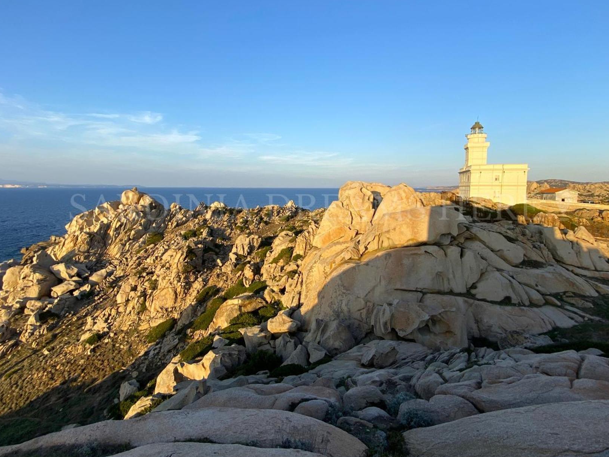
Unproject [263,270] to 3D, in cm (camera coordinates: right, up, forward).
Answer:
(-349, -366, 3033)

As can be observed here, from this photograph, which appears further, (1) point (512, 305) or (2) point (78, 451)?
(1) point (512, 305)

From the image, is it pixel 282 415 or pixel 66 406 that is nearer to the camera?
pixel 282 415

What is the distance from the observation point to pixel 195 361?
65.3 ft

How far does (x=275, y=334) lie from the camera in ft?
69.0

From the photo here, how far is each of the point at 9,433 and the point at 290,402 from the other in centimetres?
2076

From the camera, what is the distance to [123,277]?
38.1m

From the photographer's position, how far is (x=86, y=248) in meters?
45.5

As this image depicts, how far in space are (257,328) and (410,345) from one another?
9.23m

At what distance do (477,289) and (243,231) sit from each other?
100 feet

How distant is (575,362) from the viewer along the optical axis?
11164 mm

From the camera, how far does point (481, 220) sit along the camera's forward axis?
29286mm

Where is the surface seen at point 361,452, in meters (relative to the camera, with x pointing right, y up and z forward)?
(1.21, -4.64, 7.33)

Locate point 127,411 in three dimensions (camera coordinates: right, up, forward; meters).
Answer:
(-9.25, -9.59, 19.00)

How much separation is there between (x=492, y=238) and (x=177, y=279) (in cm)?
2638

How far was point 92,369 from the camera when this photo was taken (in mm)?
25906

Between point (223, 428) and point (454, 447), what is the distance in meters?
5.11

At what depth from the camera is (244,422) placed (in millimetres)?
8472

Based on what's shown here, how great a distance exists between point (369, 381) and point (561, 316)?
13.2m

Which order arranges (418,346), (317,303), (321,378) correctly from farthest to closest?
(317,303) > (418,346) > (321,378)

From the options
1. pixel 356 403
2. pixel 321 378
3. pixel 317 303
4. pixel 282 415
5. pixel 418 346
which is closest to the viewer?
pixel 282 415

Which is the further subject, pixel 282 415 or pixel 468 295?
pixel 468 295

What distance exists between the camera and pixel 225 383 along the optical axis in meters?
14.6
